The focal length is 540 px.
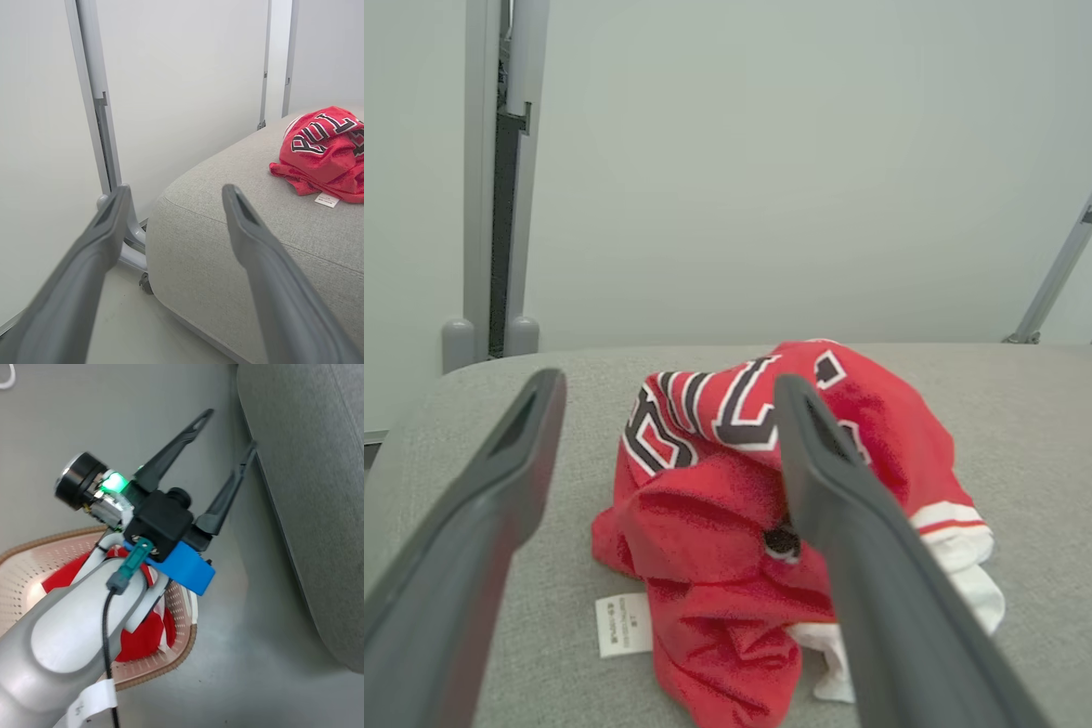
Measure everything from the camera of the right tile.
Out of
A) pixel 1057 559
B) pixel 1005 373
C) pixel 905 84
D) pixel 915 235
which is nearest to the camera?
pixel 1057 559

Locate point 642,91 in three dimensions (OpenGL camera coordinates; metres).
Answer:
(-0.096, 0.307, -0.585)

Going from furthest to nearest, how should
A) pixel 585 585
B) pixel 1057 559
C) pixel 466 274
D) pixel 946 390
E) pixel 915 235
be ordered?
pixel 915 235
pixel 466 274
pixel 946 390
pixel 1057 559
pixel 585 585

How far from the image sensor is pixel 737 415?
18.2 cm

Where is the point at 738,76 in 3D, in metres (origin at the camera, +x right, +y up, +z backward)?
(0.011, 0.340, -0.624)

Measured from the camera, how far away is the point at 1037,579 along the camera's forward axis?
0.285 meters

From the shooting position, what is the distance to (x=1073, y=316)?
3.771ft

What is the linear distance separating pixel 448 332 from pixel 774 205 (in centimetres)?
46.2

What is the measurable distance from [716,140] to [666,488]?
57.1 centimetres

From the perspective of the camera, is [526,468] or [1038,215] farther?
[1038,215]

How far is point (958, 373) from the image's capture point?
19.70 inches

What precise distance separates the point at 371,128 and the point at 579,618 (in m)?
0.516

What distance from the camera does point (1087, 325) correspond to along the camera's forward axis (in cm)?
113.1

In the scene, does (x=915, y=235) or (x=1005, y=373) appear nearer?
(x=1005, y=373)

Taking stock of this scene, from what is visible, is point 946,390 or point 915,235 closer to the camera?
point 946,390

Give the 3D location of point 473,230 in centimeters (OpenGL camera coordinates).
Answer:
(-29.1, 15.2, -57.8)

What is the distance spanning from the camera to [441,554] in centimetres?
6.1

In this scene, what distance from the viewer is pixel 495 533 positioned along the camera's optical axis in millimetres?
68

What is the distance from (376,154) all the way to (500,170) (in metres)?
0.123

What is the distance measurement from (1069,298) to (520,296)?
1.089m

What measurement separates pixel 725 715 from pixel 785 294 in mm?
704

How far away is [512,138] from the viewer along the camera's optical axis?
0.551 meters

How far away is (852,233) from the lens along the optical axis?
831 mm
